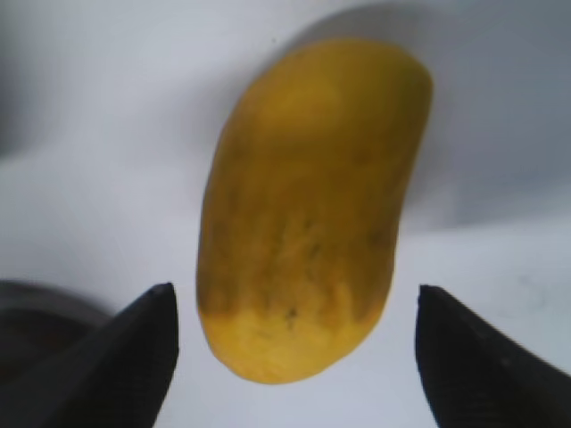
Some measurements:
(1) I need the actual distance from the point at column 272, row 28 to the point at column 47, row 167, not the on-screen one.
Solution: 10.9 centimetres
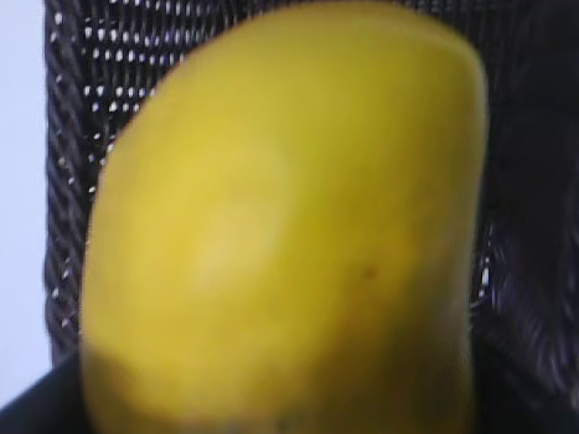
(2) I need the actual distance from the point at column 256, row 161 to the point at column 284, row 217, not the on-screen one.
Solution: 0.8 centimetres
